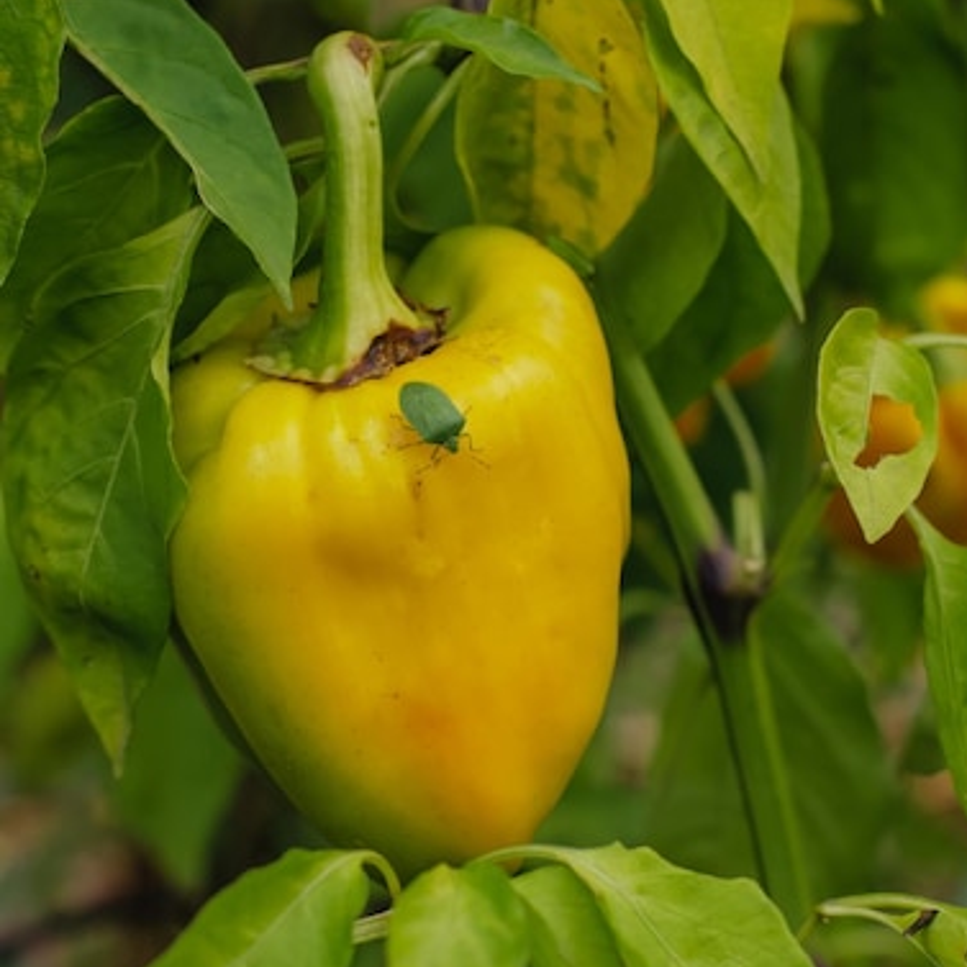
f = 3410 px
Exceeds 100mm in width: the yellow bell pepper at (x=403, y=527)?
no
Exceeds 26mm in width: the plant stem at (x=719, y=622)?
no
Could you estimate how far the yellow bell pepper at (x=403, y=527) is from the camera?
about 51.1cm
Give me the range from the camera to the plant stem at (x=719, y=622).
about 60.1cm
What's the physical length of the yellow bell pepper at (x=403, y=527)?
about 12.5cm
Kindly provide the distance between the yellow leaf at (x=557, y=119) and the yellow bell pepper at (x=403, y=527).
about 8.6cm
